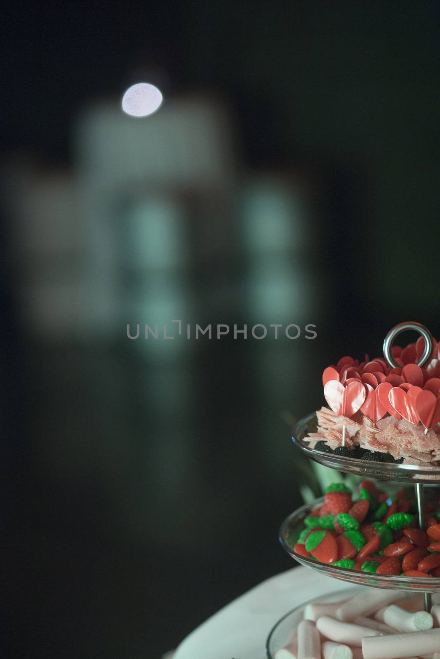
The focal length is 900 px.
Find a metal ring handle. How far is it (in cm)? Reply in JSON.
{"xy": [399, 331], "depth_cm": 92.0}
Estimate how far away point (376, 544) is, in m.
0.901
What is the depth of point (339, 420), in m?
0.901
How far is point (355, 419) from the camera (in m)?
0.915
